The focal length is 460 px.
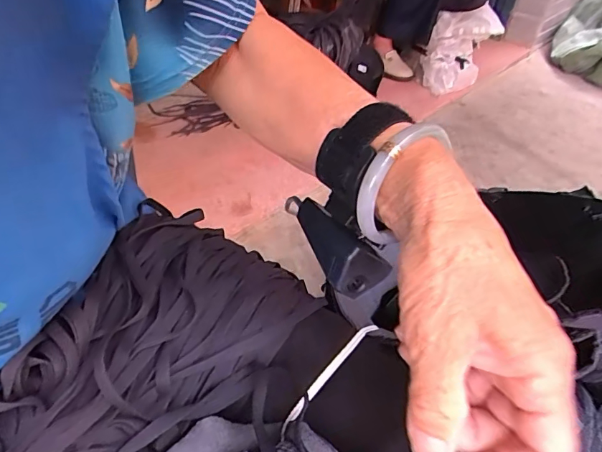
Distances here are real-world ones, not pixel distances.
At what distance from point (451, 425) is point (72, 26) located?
0.791 feet

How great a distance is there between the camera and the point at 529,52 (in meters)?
2.301

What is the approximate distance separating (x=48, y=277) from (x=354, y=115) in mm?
187

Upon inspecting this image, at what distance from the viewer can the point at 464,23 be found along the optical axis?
157.5 centimetres

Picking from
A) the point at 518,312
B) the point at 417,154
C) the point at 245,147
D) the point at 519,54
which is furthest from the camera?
the point at 519,54

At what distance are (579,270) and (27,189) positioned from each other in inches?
13.73

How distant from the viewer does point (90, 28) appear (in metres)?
0.212

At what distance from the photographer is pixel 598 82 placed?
6.835 feet

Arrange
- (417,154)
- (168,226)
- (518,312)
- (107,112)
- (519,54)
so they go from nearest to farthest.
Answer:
(518,312) → (417,154) → (107,112) → (168,226) → (519,54)

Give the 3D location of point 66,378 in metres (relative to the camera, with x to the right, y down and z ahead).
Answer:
(-0.122, 0.079, 0.234)

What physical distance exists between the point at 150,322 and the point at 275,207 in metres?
0.776

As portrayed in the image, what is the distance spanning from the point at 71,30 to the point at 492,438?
0.269 meters

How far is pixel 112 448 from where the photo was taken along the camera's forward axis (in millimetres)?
234

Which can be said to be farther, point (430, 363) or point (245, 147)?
point (245, 147)

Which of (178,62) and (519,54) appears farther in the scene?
(519,54)

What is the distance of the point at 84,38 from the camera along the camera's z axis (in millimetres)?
218

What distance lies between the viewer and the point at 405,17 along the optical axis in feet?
5.460

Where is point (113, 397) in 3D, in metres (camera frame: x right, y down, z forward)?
(-0.098, 0.089, 0.236)

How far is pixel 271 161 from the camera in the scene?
45.58 inches

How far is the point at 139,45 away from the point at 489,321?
233 millimetres

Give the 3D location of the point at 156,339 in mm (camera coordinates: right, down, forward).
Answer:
(-86, 68, 270)

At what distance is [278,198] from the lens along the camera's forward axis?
41.63 inches

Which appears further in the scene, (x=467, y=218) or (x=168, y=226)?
(x=168, y=226)
